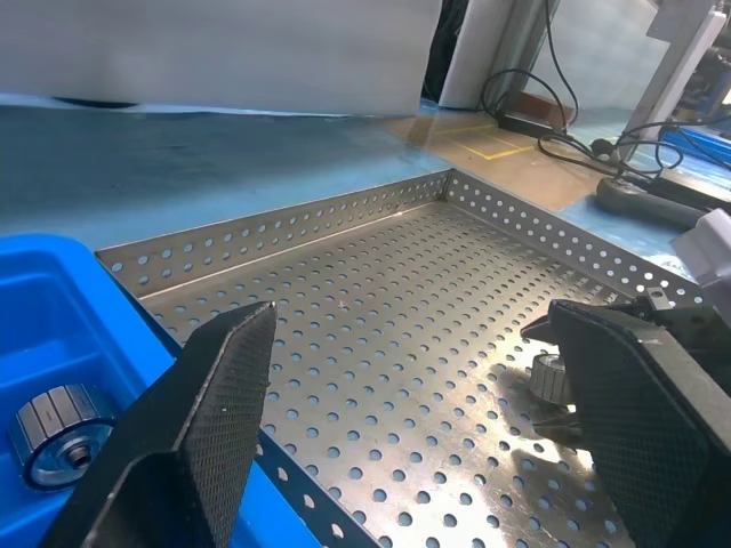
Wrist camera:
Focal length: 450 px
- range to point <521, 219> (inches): 18.6
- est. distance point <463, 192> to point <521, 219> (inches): 3.0
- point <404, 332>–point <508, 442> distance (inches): 3.7
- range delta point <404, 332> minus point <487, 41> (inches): -24.6
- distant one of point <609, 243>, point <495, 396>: point <609, 243>
